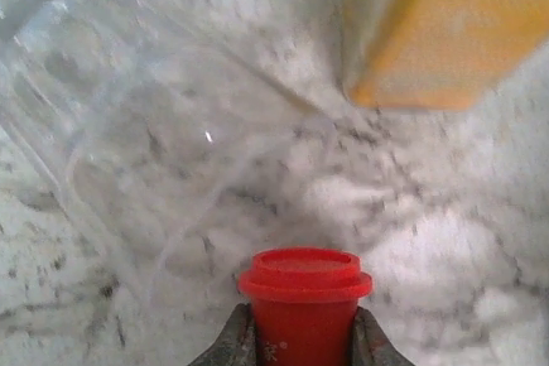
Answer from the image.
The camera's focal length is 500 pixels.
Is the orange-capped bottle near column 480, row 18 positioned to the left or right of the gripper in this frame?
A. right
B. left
A
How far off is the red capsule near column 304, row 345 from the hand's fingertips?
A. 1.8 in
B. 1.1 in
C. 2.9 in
B
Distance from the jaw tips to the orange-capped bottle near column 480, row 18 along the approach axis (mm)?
19 mm
